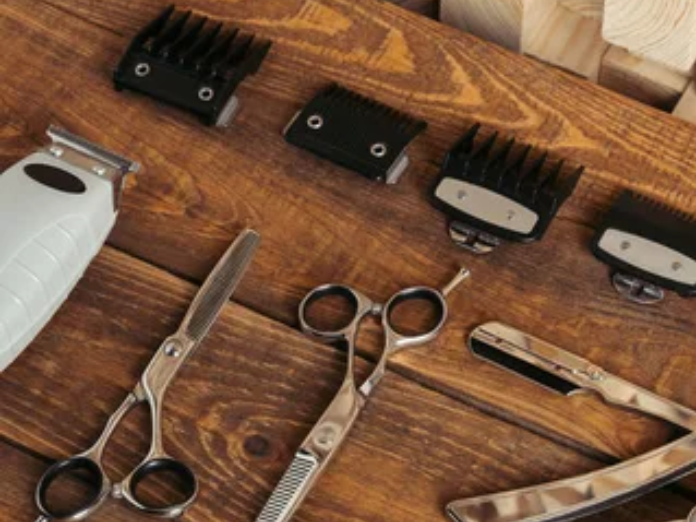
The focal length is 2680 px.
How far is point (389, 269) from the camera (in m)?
1.03
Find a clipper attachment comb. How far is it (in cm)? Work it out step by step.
Location: (500, 191)
Edge pixels: (430, 195), (577, 182)
Span in pixels = sqrt((577 - 430)^2 + (195 - 182)^2) = 148 px
True span ≈ 5.7 cm
Depth = focal length * true span / span in pixels = 2680 * 5.7 / 148 = 103.2 cm
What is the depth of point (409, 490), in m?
0.98
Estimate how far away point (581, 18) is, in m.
1.20
